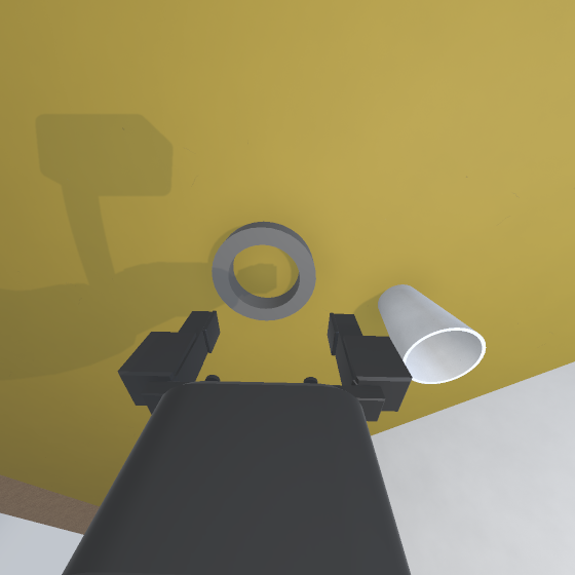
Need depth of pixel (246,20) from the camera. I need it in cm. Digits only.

15.7

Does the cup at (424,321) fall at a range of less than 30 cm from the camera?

yes

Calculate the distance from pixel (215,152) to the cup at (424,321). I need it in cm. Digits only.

24.1

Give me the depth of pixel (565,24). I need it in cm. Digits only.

15.7

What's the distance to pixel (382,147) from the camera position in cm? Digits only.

19.4

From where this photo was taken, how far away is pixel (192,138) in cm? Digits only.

19.2

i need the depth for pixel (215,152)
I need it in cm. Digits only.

19.7

